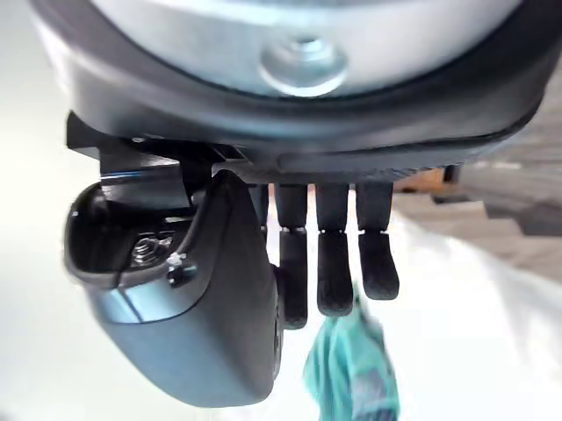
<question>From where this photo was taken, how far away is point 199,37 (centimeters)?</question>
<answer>I'd say 4.3 cm.</answer>
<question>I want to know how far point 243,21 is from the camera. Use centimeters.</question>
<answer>Roughly 4.4 cm from the viewpoint.</answer>
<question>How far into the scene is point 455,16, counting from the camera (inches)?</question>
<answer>Point 455,16 sits about 1.7 in away.</answer>
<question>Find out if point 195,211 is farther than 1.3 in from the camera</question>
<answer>yes</answer>
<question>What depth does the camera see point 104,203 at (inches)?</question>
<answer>Looks like 2.4 in.</answer>
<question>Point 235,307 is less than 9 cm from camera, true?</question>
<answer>yes</answer>
